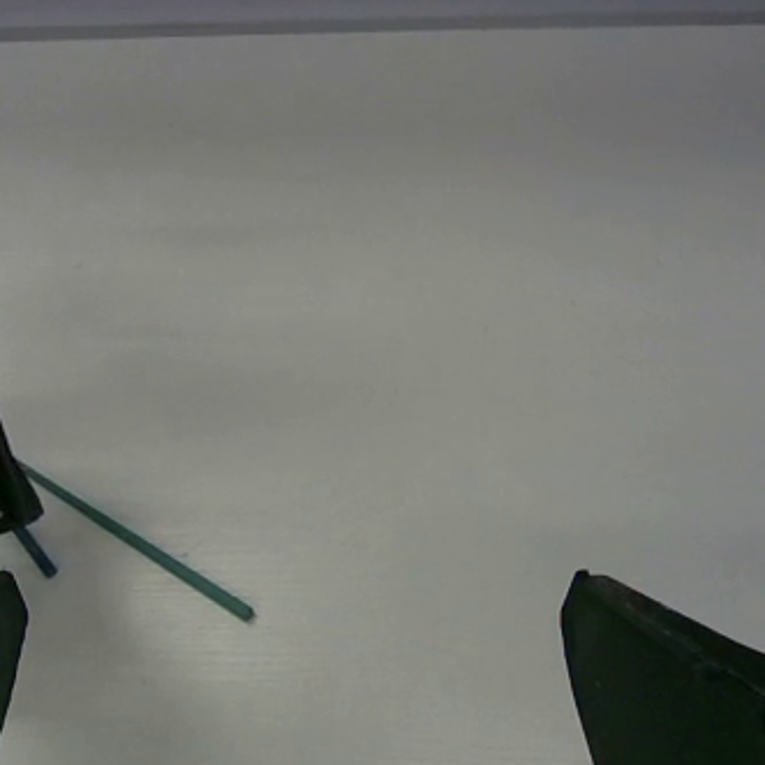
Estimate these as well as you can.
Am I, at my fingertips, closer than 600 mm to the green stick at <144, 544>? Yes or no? yes
